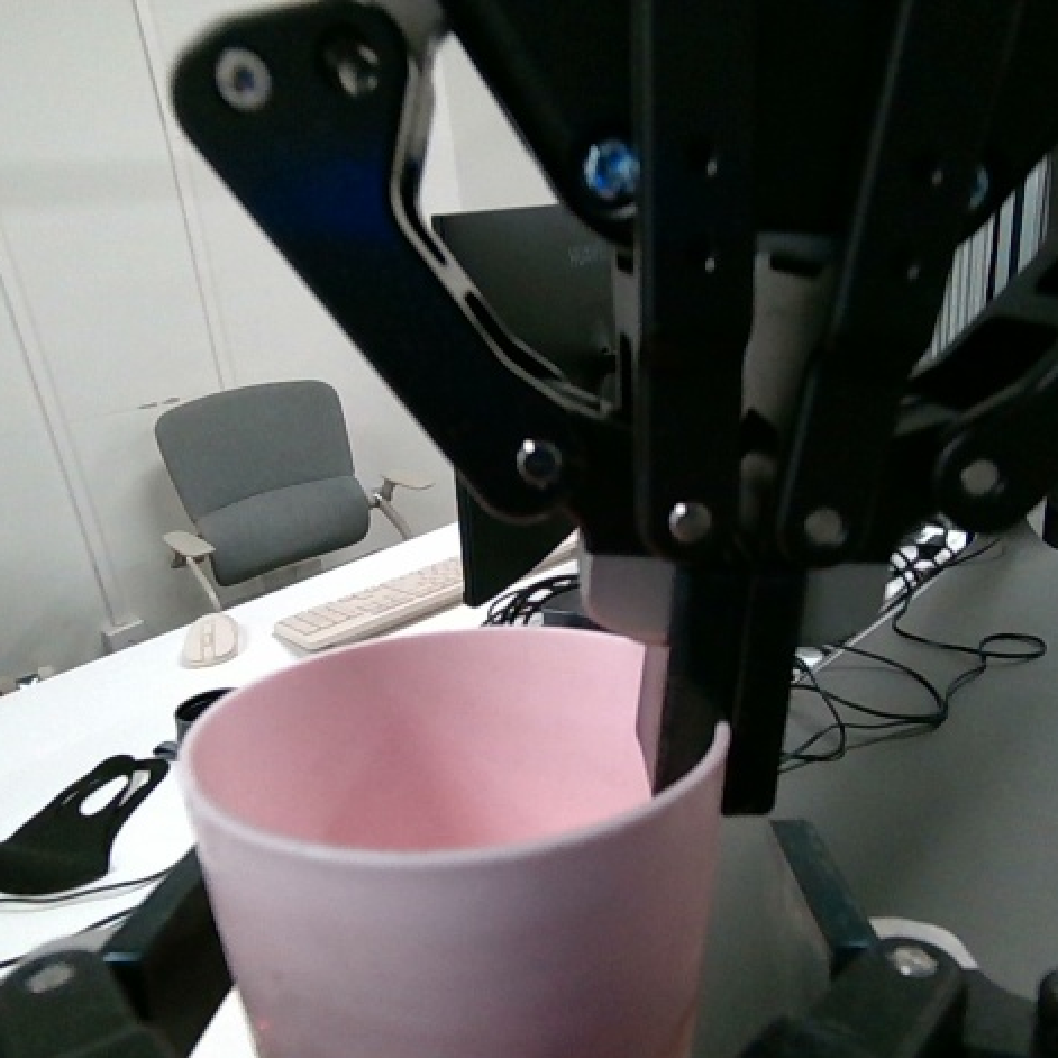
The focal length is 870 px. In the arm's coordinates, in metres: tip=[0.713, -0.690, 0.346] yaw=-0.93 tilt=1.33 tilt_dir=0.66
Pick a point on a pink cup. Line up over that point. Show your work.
Pink cup: at (454, 886)
Where the gripper would land: (514, 877)
Gap right in the picture ≈ 0.001 m
Gap up in the picture ≈ -0.056 m
Picture right, in the arm's axes = (cos(yaw), sin(yaw)) = (cos(-0.93), sin(-0.93)) = (0.598, -0.802)
Picture up, in the arm's axes = (-sin(yaw), cos(yaw)) = (0.802, 0.598)
Move = gap right × picture right + gap up × picture up = 0.001 × (0.598, -0.802) + (-0.056) × (0.802, 0.598) = (-0.044, -0.034) m
New position = tip + move = (0.713, -0.690) + (-0.044, -0.034) = (0.669, -0.724) m
Distance to move = √((-0.044)² + (-0.034)²) = 0.056 m
Lined up before the move (within 0.02 m)? 0.056 ≥ 0.02, so no
